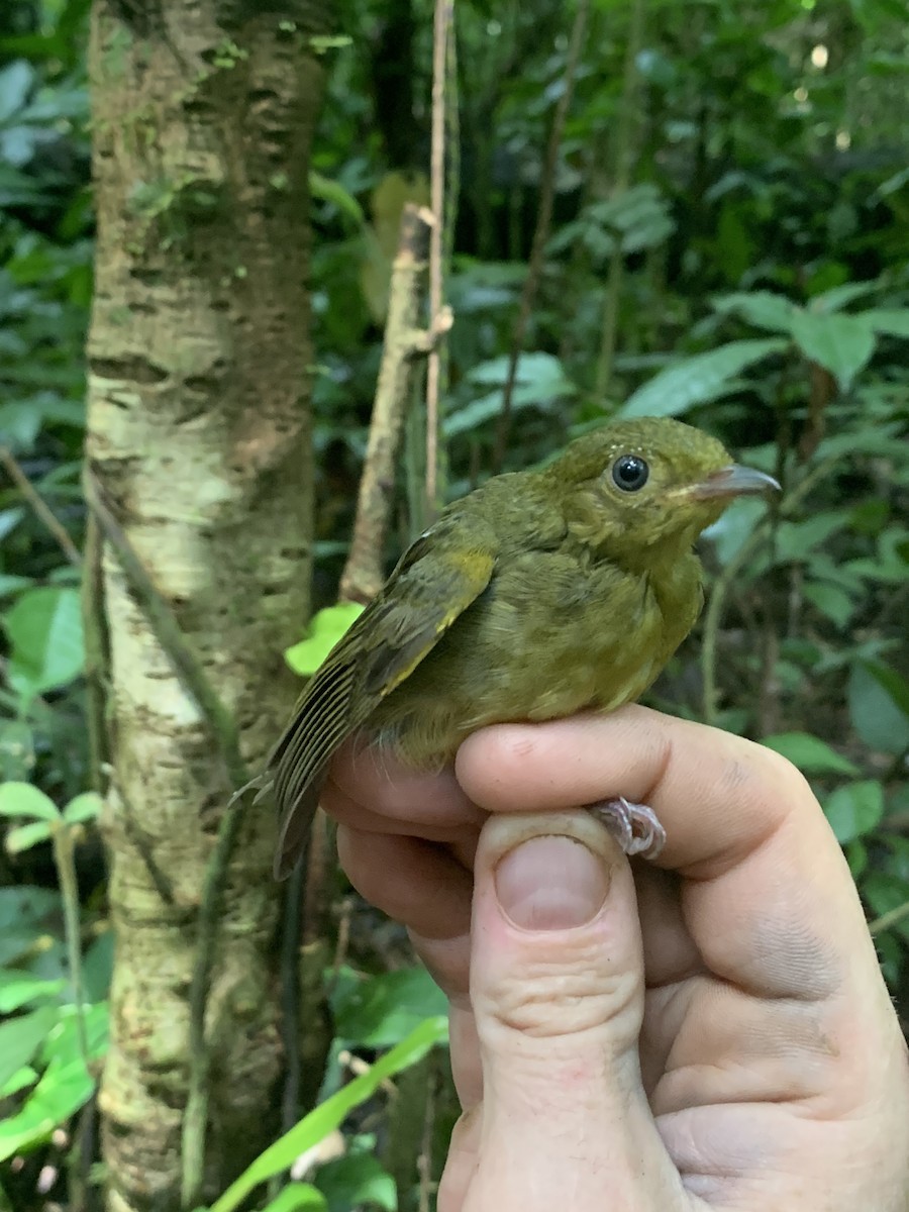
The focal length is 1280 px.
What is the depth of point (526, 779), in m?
0.17
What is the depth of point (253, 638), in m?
0.20
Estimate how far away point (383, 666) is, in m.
0.18
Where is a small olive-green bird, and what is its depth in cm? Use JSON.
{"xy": [522, 611], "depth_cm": 17.5}
